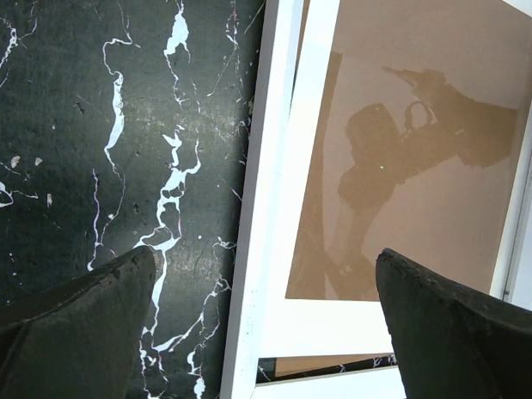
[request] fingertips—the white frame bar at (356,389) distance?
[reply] 235 mm away.
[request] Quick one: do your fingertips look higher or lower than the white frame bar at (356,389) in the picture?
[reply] The fingertips are higher in the picture.
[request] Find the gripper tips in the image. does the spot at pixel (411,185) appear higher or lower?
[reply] In the image, the spot at pixel (411,185) appears higher than the gripper tips.
